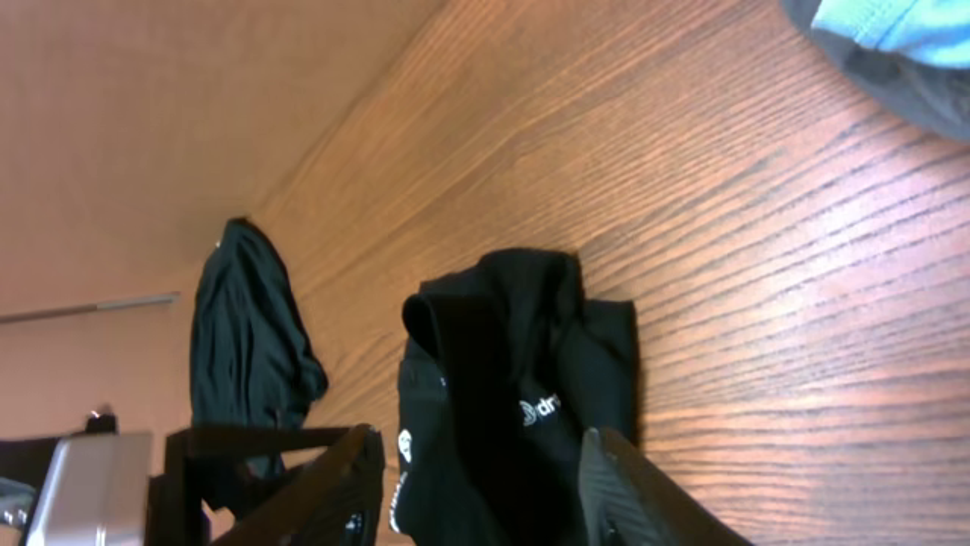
Should the hand be moved left or right to match up with the dark fabric at (x=520, y=364)?
right

Suppose you drive the end effector forward by 20 inches. Would you still come up short of the dark fabric at (x=520, y=364)? True or false?
false

